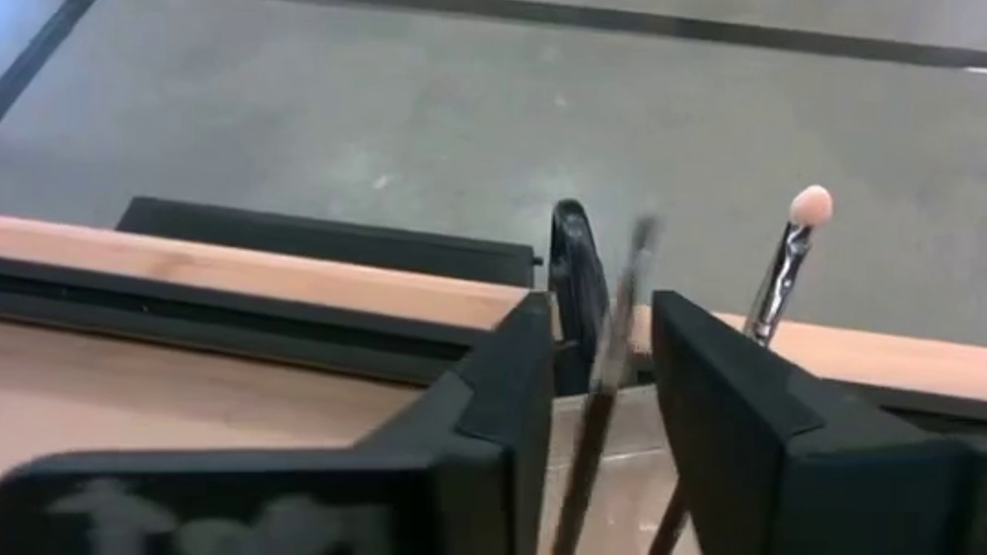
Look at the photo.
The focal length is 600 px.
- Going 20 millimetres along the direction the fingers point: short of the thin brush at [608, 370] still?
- Yes
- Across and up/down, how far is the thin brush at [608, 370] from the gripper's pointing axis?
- Right: 5 millimetres; down: 46 millimetres
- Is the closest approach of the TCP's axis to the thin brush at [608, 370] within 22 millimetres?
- No
